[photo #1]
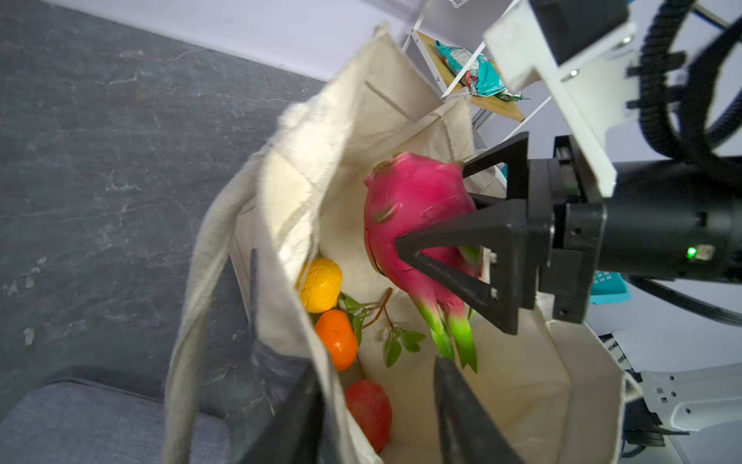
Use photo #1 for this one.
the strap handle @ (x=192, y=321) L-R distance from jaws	left 7 cm
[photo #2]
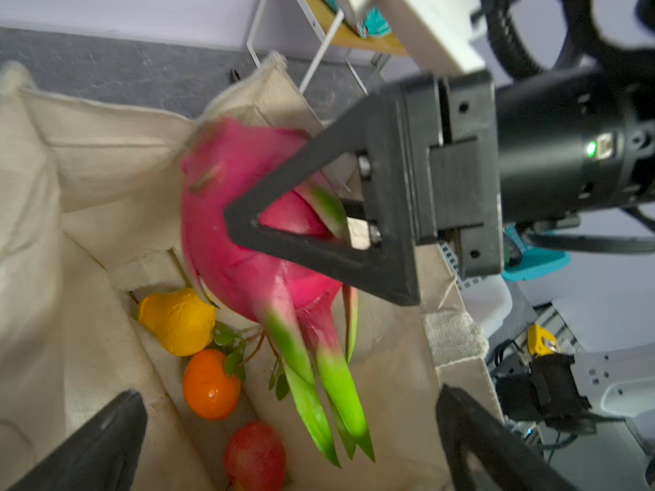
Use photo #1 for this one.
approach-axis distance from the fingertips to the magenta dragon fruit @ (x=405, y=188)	10 cm
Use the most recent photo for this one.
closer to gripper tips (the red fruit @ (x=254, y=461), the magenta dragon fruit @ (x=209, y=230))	the magenta dragon fruit
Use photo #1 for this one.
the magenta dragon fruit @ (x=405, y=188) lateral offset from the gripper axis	right 2 cm
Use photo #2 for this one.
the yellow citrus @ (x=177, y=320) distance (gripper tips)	23 cm
